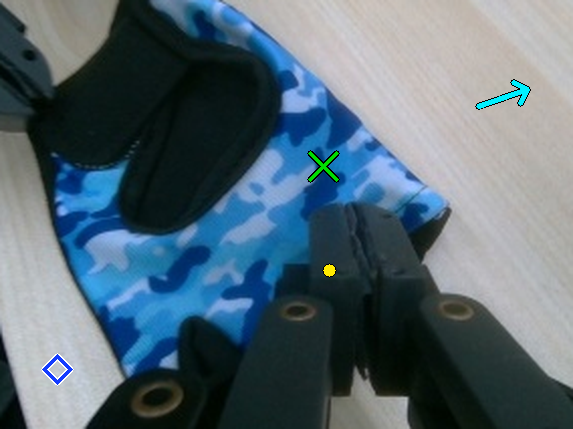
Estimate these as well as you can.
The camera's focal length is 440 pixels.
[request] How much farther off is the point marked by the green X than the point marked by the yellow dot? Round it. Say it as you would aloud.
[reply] four centimetres
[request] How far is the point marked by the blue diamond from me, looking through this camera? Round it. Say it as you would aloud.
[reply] thirteen centimetres
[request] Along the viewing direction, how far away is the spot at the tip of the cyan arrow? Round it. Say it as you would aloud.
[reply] fourteen centimetres
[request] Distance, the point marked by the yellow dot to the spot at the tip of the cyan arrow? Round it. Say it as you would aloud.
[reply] twelve centimetres
